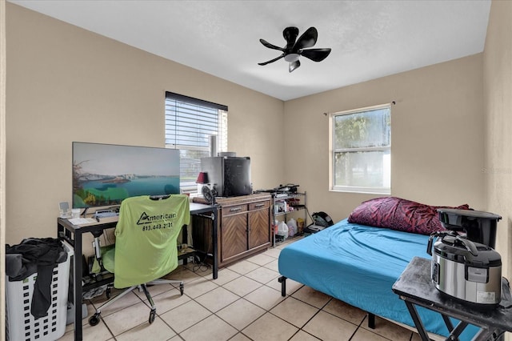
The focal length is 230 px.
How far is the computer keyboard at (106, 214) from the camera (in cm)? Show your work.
Opposite edges: (94, 216), (118, 213)
Physical size ≈ 22.5 cm
Size in the image = sqrt((118 - 94)^2 + (216 - 213)^2) = 24 px
Depth = focal length * physical size / size in the image = 230 * 22.5 / 24 = 215.6 cm
